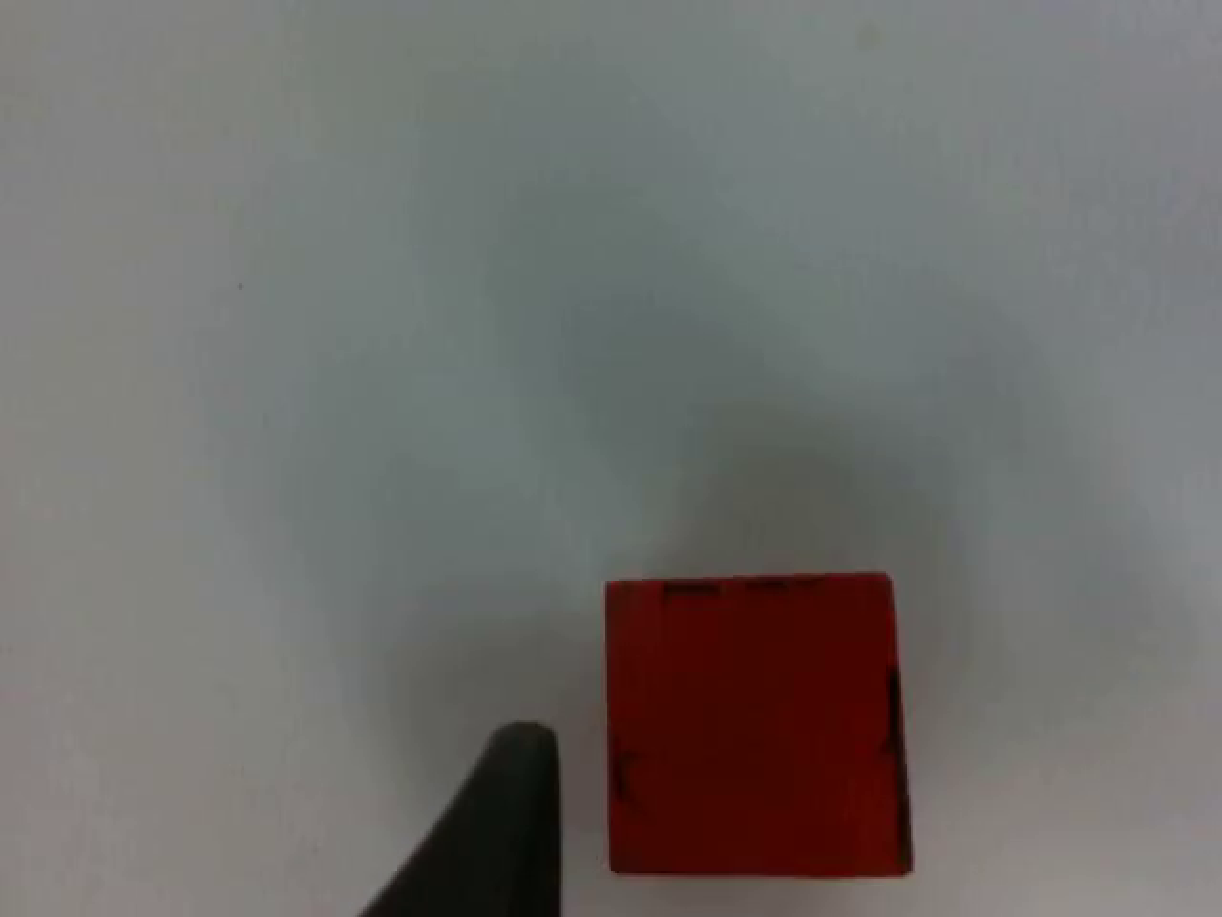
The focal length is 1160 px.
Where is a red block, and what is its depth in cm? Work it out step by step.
Position in the image: (757, 715)
Edges: (756, 577), (761, 873)
Size in the image = √((761 − 756)² + (873 − 577)²) = 296 px
True size ≈ 4.8 cm
Depth = focal length × true size ÷ size in the image = 1160 × 4.8 ÷ 296 = 18.8 cm
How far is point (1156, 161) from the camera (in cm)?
26.3
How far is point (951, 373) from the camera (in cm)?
25.7
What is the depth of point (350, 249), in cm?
27.9
